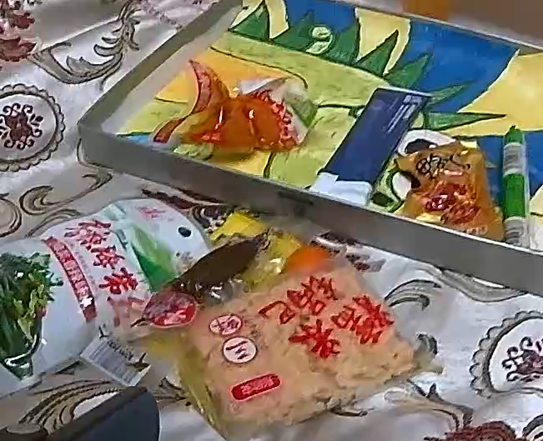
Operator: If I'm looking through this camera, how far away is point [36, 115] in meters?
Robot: 0.445 meters
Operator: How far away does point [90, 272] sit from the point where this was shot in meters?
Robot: 0.303 meters
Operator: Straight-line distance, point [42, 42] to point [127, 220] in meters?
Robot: 0.279 meters
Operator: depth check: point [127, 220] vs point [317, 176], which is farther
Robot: point [317, 176]
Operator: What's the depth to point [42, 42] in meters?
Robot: 0.530 meters
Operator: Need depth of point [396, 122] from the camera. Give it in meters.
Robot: 0.460 meters
